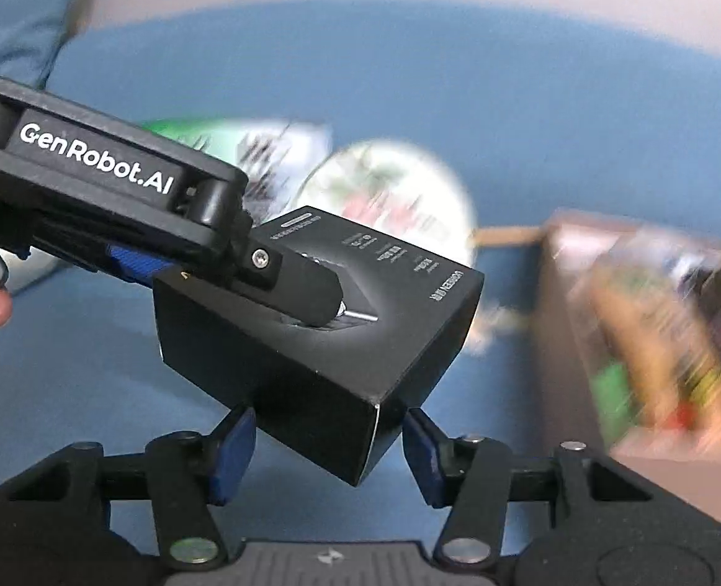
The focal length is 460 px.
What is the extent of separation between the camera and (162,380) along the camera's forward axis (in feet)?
1.11

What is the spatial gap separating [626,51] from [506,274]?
290 millimetres

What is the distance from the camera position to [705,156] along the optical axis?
38.4cm

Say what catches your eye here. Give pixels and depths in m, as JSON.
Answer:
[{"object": "blue couch", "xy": [518, 106], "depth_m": 0.430}, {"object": "blurred cardboard box", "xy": [691, 460], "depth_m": 0.153}]

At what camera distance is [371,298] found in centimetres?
14.0

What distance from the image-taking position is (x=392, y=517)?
0.813 ft

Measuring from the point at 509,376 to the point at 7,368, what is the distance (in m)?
0.44

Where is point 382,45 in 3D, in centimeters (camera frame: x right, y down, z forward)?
(2.7, -26.7, 45.4)

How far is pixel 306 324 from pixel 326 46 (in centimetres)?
44.6

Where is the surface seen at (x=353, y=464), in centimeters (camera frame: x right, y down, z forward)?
(-0.1, 4.7, 12.1)

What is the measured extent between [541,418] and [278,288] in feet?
0.90

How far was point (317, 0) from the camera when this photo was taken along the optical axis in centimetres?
46.7

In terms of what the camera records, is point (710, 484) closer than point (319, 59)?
Yes

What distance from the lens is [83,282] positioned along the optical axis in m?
0.48

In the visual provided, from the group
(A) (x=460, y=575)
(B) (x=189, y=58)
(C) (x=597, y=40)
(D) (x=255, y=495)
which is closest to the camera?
(A) (x=460, y=575)

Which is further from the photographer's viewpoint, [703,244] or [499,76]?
[499,76]

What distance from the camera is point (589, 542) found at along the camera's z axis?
0.05 meters

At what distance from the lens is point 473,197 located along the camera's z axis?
0.45m
